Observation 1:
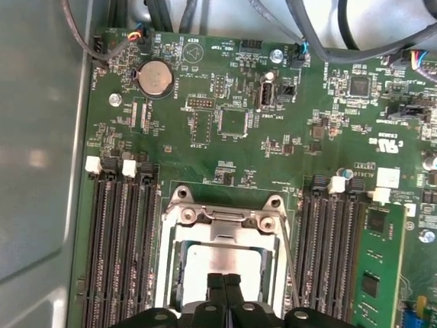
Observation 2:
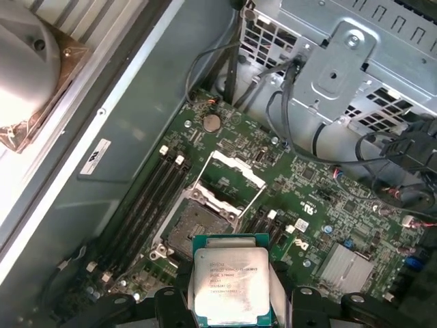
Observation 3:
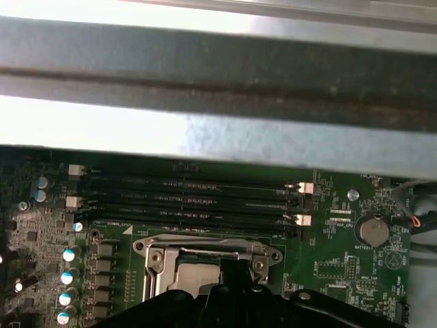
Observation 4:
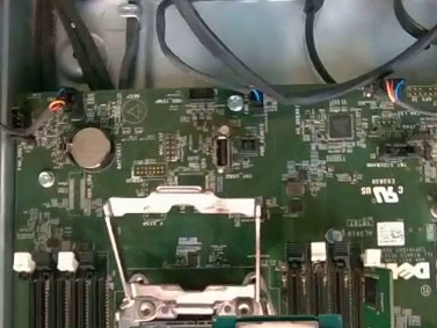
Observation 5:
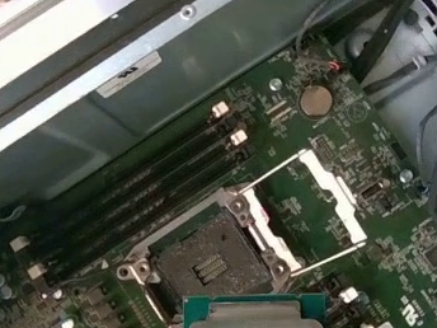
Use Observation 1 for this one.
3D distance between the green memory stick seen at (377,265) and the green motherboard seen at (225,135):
10.9 centimetres
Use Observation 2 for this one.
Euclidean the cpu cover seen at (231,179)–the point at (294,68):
13.1 centimetres
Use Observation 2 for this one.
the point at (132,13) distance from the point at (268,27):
19.9 centimetres
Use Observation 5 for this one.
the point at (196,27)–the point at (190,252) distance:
15.2 centimetres
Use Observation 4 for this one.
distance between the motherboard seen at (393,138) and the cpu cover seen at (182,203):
10.8 centimetres
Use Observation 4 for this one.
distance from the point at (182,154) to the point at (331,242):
8.4 centimetres
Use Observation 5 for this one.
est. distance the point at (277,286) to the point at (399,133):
13.0 centimetres
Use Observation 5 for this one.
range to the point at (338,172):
31.8 centimetres
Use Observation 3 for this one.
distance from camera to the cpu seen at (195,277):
17.9 centimetres
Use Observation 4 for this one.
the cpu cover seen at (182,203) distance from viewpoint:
22.5 centimetres
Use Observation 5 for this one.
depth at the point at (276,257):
30.9 centimetres
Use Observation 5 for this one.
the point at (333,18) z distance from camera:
33.1 centimetres
